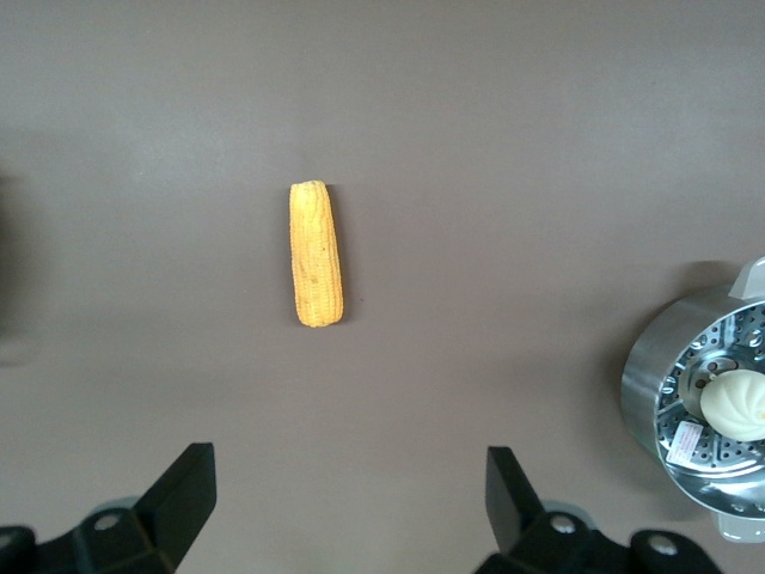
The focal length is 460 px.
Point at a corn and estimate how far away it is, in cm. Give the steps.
Position in the image: (312, 226)
Edge pixels: (307, 182), (321, 325)
Span in the image = sqrt((321 - 307)^2 + (325 - 182)^2) = 144 px
Actual span ≈ 14.8 cm
Distance from the camera = focal length * actual span / span in the image = 460 * 14.8 / 144 = 47.3 cm
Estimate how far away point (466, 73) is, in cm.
48.0
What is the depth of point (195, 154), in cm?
50.4
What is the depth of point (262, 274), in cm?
52.5
